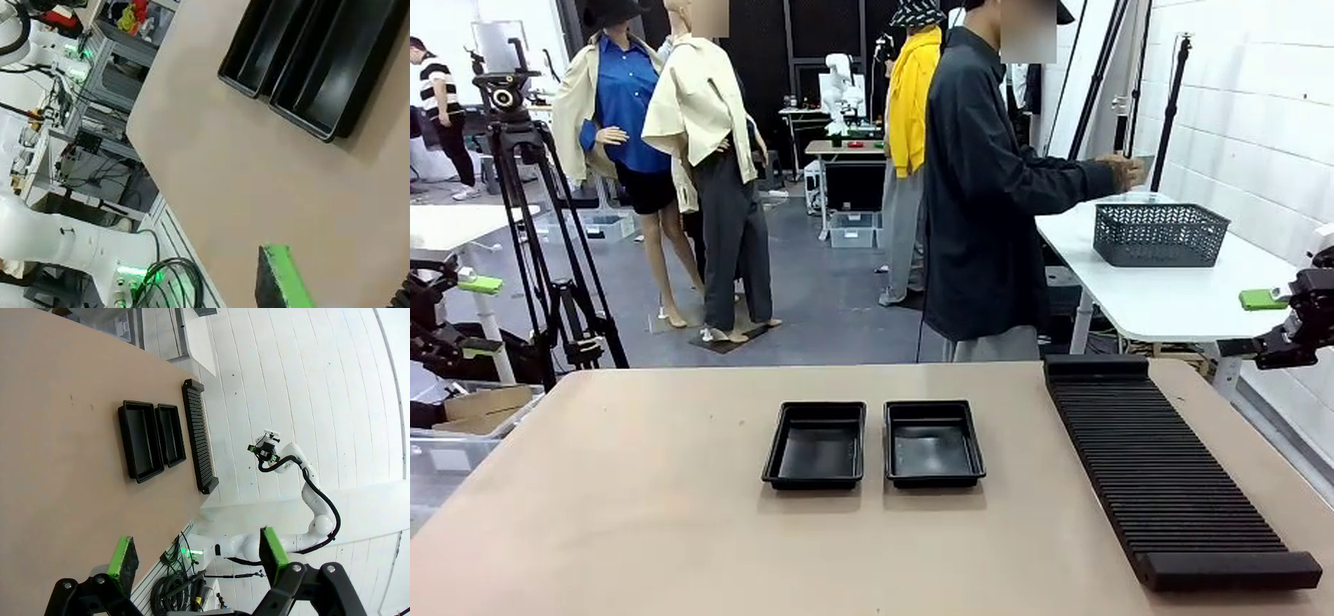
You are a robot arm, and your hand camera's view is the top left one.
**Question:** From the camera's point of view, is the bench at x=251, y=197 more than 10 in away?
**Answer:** yes

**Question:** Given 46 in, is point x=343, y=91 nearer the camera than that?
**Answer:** yes

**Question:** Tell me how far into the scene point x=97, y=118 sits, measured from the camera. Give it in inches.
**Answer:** roughly 110.8 in

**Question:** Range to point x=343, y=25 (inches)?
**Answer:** roughly 21.2 in

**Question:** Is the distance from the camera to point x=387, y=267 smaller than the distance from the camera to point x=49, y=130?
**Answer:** yes

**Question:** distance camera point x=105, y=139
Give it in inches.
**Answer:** roughly 108.3 in

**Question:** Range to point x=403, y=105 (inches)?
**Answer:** roughly 16.8 in

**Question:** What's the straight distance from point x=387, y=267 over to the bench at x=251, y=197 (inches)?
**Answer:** roughly 9.6 in

